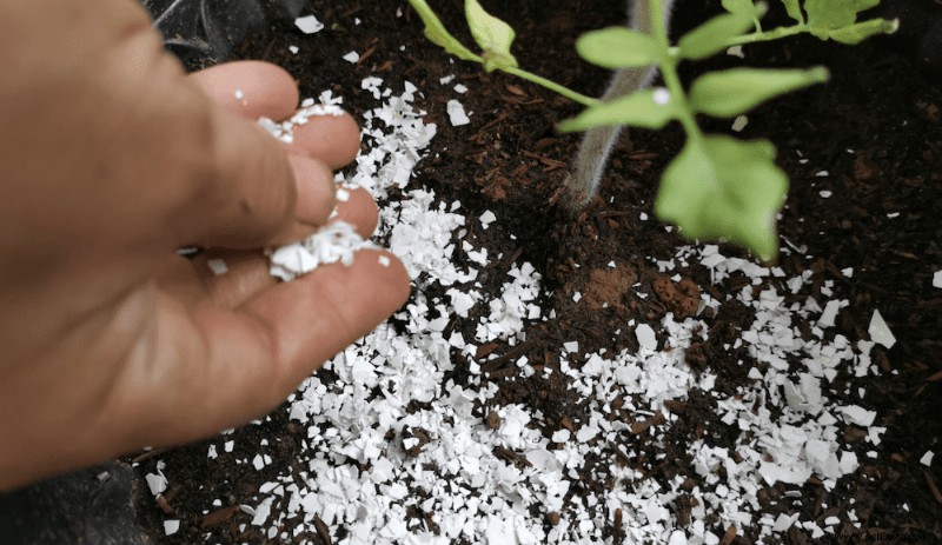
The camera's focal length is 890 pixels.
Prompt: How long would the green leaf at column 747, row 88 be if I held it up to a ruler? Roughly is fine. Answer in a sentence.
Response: From one end to the other, the green leaf at column 747, row 88 is roughly 4 centimeters.

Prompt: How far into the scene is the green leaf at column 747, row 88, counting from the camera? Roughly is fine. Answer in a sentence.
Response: From where the picture was taken, the green leaf at column 747, row 88 is about 27 centimeters away.

